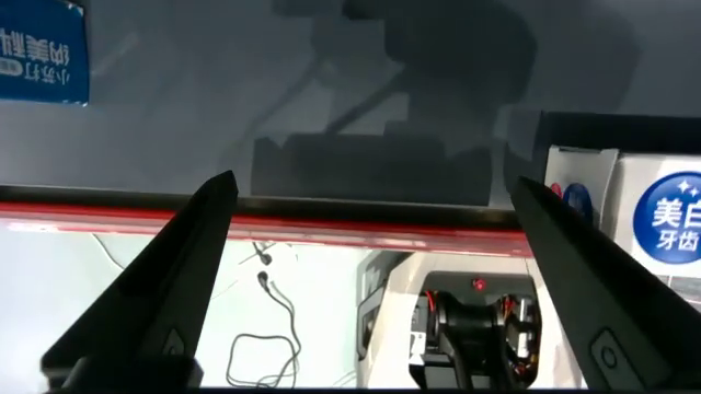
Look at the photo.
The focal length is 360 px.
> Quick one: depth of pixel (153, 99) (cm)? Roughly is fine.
16 centimetres
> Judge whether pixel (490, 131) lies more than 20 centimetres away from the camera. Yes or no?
no
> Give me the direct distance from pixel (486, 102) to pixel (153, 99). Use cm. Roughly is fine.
15 centimetres
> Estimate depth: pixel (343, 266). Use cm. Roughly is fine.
114 centimetres
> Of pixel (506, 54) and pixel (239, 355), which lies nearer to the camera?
pixel (506, 54)
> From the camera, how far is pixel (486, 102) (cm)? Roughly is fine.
15 centimetres
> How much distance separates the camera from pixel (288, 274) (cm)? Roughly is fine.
116 centimetres
